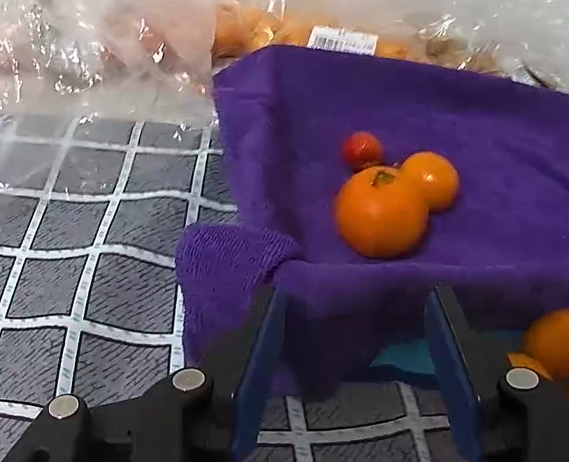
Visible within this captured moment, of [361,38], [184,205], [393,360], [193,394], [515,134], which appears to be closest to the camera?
[193,394]

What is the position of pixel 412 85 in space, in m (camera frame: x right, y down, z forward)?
(0.094, -0.108, 0.296)

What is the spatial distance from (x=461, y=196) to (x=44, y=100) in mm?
264

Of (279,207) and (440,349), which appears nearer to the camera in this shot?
(440,349)

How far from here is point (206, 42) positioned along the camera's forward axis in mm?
283

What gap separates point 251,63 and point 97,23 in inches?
4.54

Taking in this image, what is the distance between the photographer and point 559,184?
0.841 ft

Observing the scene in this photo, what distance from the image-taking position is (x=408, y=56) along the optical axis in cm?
33.6

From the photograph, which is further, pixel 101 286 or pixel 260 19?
pixel 260 19

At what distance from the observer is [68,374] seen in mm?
139

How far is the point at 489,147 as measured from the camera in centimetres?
28.0

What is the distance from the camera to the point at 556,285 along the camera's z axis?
0.154 meters

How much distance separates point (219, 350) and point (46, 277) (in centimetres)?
11.8

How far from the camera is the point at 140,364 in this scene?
14.7cm

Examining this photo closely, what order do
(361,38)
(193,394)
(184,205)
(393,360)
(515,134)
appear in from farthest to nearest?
(361,38), (515,134), (184,205), (393,360), (193,394)

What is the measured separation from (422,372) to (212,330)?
81mm

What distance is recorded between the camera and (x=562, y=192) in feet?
0.820

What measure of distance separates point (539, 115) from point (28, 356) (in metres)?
0.385

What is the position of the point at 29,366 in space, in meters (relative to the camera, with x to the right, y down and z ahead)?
(-0.099, 0.053, 0.138)

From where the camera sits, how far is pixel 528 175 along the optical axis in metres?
0.261

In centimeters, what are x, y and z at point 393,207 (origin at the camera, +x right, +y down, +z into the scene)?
(4.6, -0.9, 17.6)

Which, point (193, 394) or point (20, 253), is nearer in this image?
point (193, 394)
